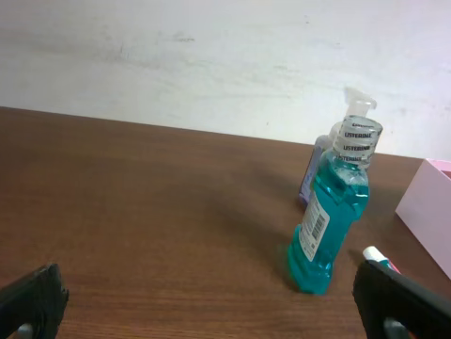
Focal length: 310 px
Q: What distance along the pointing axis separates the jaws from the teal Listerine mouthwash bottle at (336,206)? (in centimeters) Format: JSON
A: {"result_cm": 15.3}
